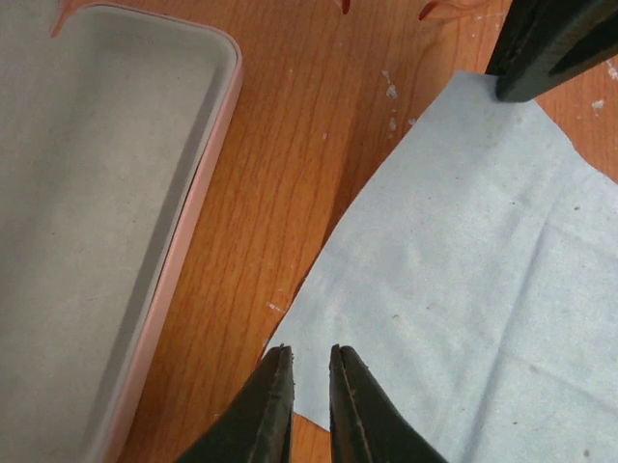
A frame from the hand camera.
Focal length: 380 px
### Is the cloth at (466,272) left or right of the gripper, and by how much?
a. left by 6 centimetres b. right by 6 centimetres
b.

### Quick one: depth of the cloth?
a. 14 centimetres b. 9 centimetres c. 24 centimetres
a.

